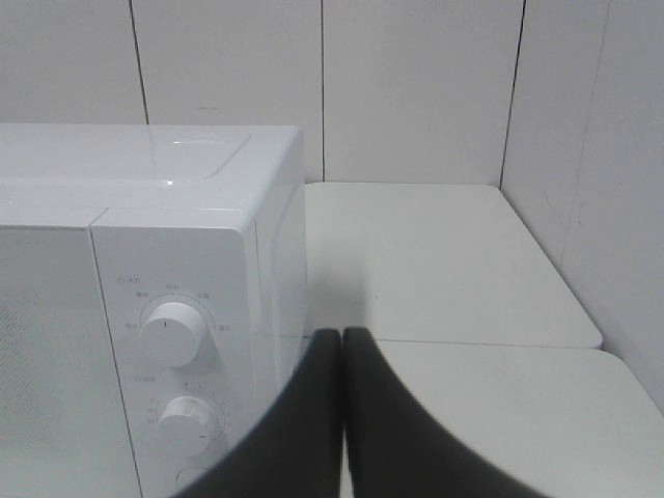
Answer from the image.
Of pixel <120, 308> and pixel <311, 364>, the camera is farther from pixel <120, 308>.
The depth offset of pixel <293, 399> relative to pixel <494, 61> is -32.7 in.
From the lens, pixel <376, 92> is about 37.3 in away.
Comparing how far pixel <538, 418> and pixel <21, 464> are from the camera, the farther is pixel <538, 418>.
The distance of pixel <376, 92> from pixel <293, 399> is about 35.8 in.
